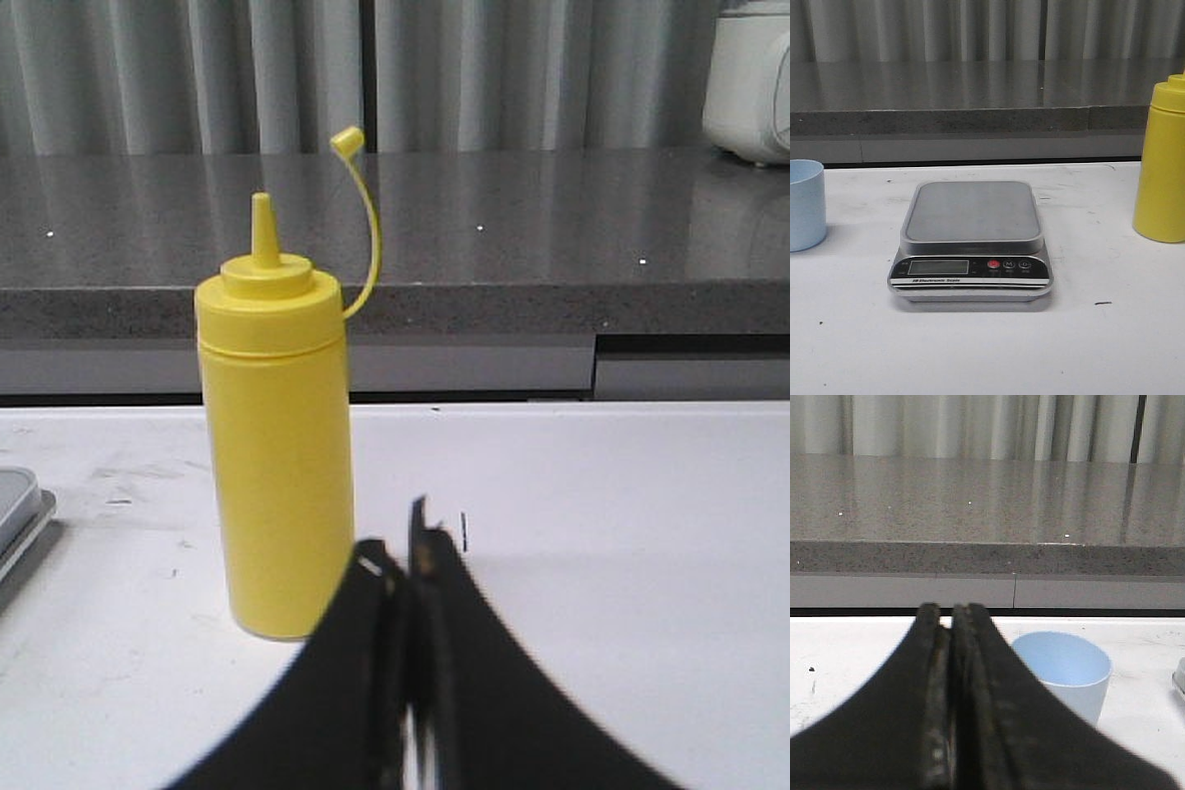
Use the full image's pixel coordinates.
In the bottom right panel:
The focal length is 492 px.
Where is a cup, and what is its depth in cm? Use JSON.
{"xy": [1067, 673], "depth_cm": 40.5}
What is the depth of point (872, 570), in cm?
58.3
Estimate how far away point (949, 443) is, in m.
1.148
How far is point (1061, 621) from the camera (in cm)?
59.9
